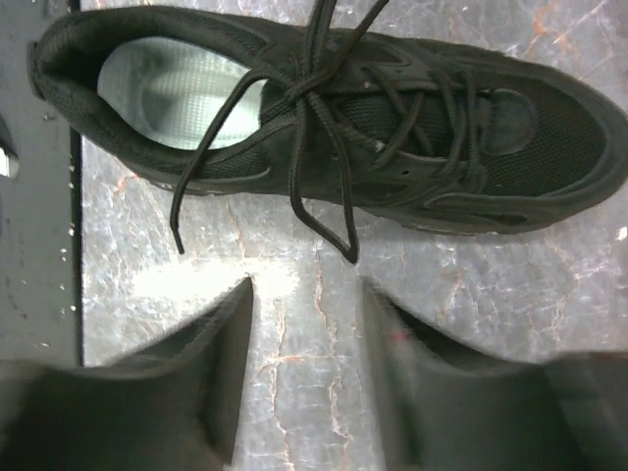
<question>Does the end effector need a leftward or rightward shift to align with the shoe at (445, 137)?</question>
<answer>I'm going with right.</answer>
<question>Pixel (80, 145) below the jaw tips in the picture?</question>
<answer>No.</answer>
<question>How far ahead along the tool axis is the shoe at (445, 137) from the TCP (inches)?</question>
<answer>That'd be 2.1 in.</answer>
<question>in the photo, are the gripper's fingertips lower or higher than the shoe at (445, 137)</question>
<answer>The gripper's fingertips are lower in the photo.</answer>
